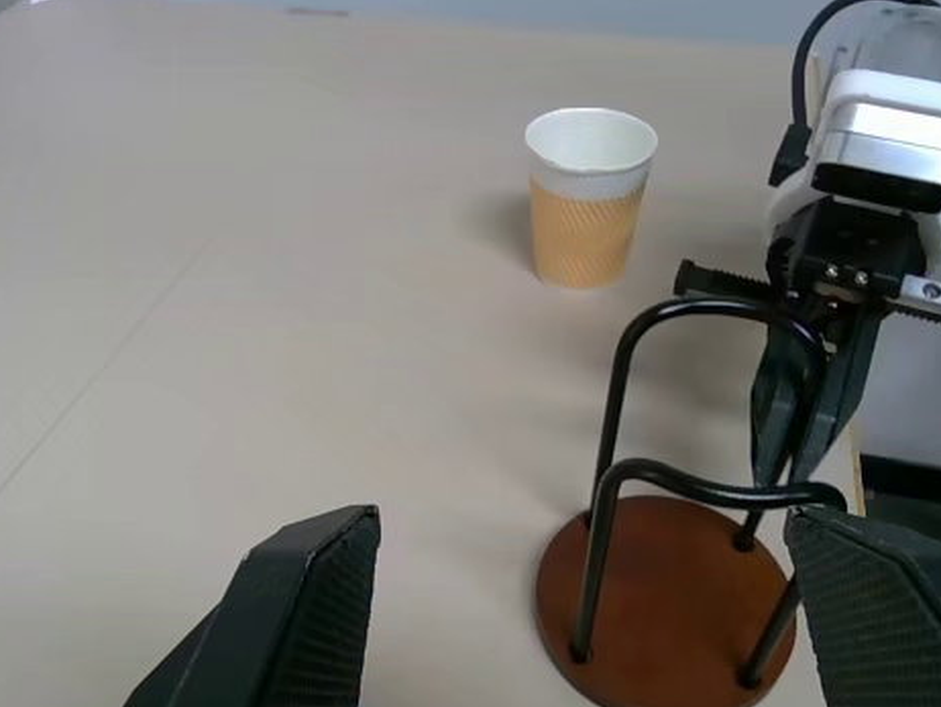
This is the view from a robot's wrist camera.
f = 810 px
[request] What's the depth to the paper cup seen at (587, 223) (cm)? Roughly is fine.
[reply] 44
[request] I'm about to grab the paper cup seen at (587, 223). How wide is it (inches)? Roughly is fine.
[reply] 2
